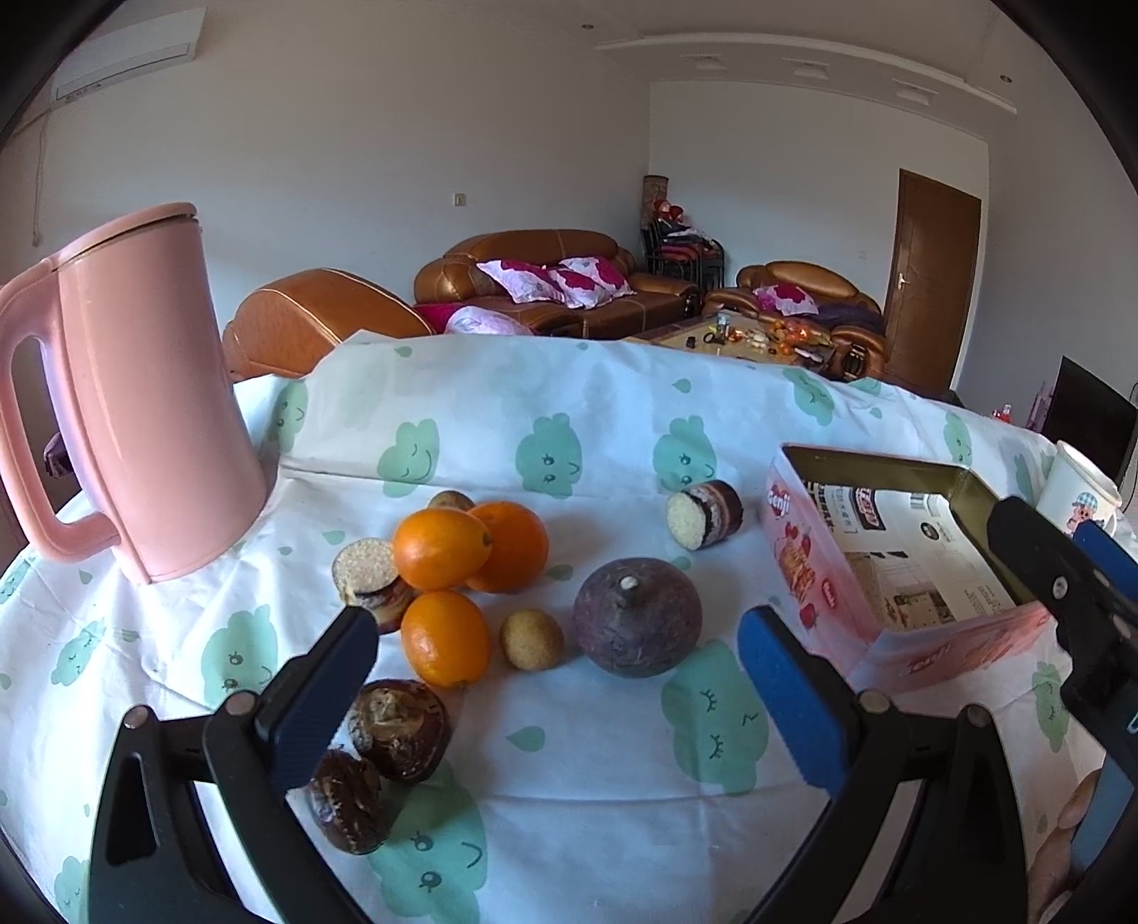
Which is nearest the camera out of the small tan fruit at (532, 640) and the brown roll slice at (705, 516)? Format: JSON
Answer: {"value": "small tan fruit"}
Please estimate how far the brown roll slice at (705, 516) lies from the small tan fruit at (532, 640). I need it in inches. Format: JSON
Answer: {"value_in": 4.3}
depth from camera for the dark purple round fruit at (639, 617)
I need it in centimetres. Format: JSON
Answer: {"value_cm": 14.4}
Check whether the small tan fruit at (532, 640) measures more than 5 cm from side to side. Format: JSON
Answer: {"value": false}
